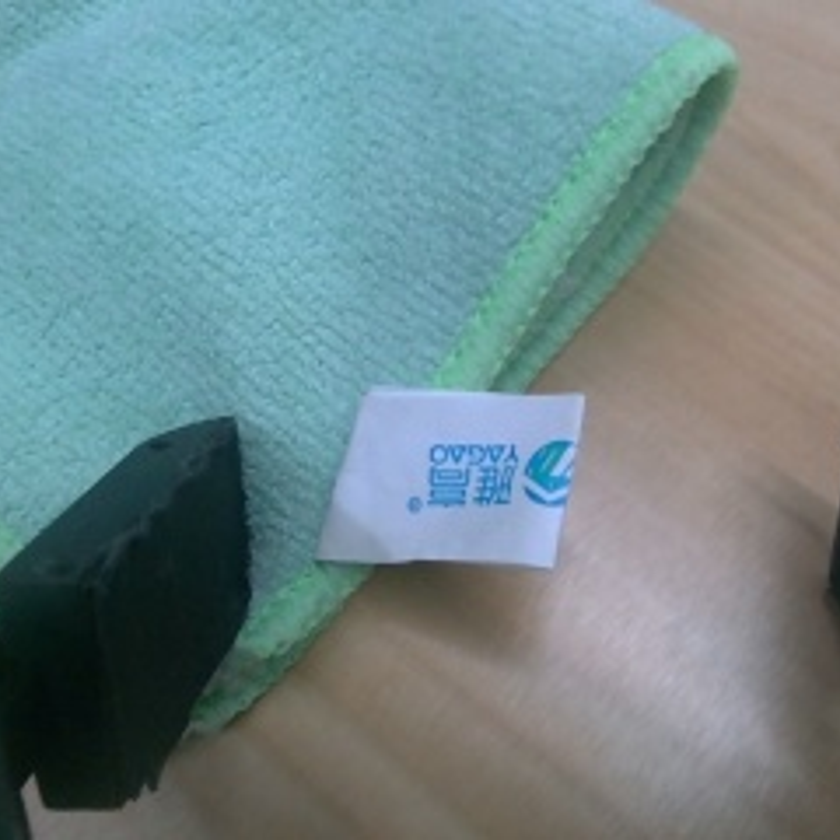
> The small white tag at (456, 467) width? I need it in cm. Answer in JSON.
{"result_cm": 1.8}
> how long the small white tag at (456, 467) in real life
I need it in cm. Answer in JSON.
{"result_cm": 2.6}
